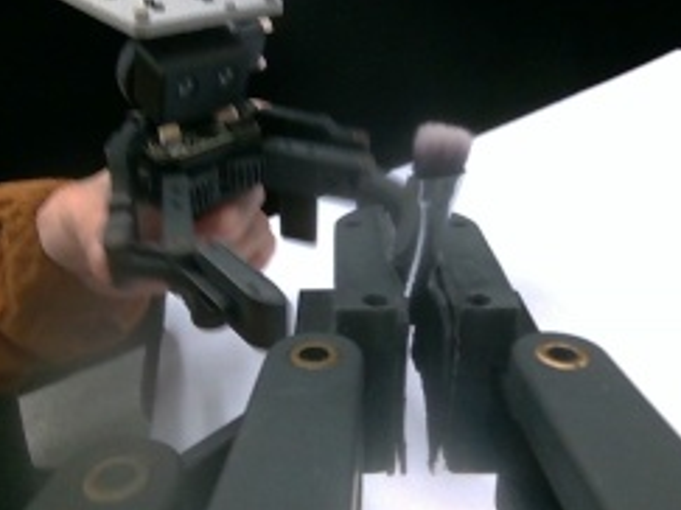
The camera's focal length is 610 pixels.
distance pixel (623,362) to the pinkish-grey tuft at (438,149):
21.7 cm
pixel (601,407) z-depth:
6.2 cm
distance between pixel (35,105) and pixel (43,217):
91.6 cm
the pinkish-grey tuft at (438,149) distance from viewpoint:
7.2 cm
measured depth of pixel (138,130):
24.9 cm
